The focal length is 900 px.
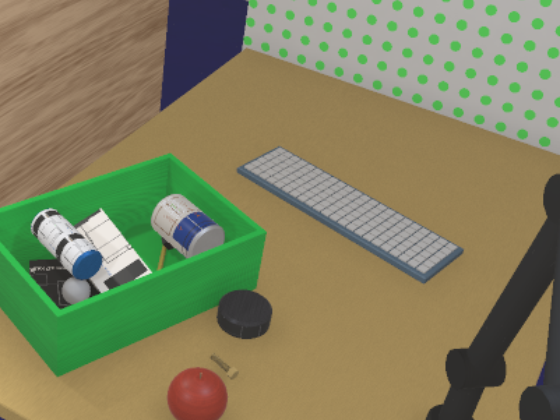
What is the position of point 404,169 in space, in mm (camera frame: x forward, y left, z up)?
(1876, -251, 82)

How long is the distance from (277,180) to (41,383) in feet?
2.176

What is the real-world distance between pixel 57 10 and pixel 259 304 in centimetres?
83.1

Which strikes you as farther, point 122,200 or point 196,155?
point 196,155

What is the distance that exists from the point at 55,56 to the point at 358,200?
72.0cm

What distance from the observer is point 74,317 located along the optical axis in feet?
4.023

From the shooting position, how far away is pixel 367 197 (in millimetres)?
1742

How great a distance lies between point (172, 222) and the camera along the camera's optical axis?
56.45 inches

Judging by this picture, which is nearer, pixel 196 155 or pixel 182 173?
pixel 182 173

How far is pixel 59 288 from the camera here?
1372mm

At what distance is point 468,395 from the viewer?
1.223 m

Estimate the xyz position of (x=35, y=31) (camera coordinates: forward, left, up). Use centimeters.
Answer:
(180.7, 49.5, 36.3)

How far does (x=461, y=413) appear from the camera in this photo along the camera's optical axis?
1.244 meters

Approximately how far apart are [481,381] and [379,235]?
1.621ft

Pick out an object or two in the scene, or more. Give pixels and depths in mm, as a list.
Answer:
- can (66, 244): 1325 mm
- ball (76, 290): 1321 mm

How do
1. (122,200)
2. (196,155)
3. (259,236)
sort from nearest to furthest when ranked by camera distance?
(259,236), (122,200), (196,155)

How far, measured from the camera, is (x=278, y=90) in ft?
6.808

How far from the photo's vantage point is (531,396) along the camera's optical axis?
829mm
